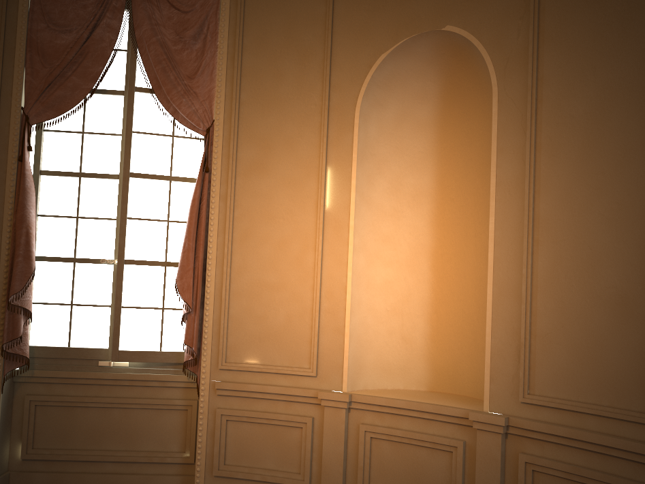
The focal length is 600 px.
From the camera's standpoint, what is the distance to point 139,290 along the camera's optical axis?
434 centimetres

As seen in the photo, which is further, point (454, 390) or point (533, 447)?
point (454, 390)

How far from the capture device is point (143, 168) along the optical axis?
174 inches

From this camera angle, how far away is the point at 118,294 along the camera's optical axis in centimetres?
429

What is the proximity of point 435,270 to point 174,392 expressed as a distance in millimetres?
2065

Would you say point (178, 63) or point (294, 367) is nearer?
point (294, 367)

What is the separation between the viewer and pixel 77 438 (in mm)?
4308

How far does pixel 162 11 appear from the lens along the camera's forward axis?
444cm

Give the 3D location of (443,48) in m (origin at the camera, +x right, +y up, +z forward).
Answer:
(0.77, 1.23, 3.89)

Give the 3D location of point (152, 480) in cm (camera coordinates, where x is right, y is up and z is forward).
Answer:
(-121, -170, 426)

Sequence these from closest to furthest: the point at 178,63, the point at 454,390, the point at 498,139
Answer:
the point at 498,139
the point at 454,390
the point at 178,63

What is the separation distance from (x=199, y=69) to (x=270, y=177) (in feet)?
3.04

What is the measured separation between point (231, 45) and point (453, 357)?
2634 mm

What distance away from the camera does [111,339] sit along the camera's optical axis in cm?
437

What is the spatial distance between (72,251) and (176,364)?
111 cm

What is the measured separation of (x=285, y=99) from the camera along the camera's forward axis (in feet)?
13.7

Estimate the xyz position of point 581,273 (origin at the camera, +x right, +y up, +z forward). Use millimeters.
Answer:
(1286, -153, 2947)

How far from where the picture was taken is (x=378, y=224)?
4051 millimetres

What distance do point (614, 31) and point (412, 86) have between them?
142cm

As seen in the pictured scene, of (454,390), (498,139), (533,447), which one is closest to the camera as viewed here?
(533,447)

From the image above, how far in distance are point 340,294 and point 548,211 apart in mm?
1400

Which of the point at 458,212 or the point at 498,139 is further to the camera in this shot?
the point at 458,212

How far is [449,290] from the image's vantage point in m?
3.97
